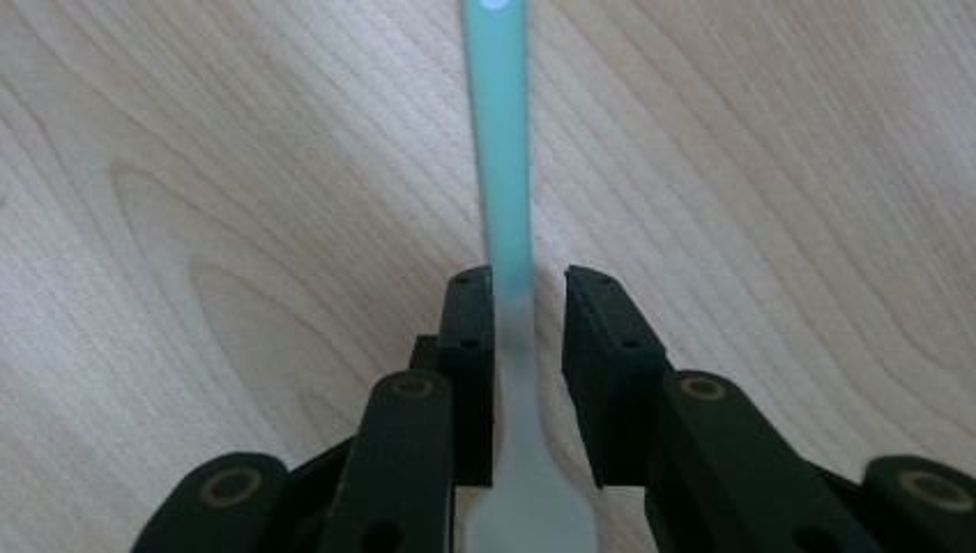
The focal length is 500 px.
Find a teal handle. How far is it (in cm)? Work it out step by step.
Position in the image: (507, 224)
Endpoints: (476, 150), (524, 147)
Apparent size = sqrt((524 - 476)^2 + (150 - 147)^2) = 48 px
Real size: about 1.1 cm
Distance = focal length * real size / apparent size = 500 * 1.1 / 48 = 11.5 cm
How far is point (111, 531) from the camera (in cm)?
12.0
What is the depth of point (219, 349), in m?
0.119
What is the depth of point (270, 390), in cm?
12.1
